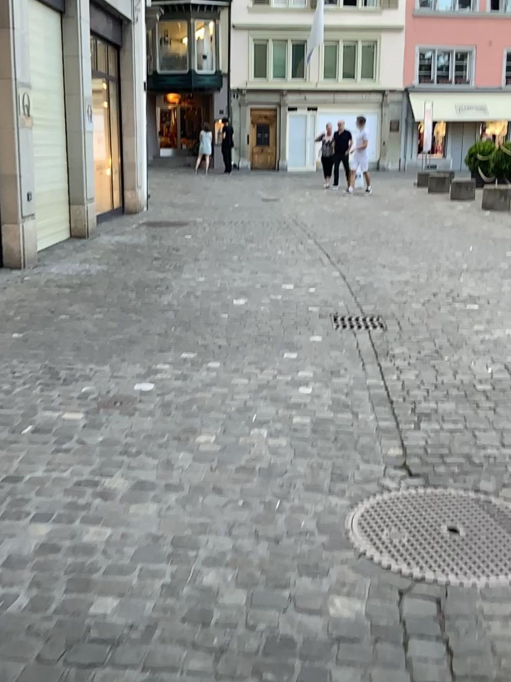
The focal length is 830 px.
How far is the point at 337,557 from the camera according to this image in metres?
2.67

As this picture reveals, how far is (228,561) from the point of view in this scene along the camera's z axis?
262 centimetres

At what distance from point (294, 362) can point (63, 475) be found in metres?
1.98

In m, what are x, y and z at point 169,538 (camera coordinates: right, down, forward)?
(-0.28, 0.64, 2.76)

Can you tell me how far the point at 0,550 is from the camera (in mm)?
2638

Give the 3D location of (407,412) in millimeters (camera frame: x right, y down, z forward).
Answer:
(747, 352, 4102)

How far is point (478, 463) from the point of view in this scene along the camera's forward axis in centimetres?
346

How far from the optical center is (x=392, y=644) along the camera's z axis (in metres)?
2.22

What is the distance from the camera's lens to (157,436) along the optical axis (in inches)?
145

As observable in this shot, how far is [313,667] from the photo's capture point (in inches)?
83.2

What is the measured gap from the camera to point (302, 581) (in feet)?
8.26

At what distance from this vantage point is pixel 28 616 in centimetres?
228

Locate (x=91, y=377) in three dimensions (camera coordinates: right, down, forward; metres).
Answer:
(-0.88, 0.20, 4.47)
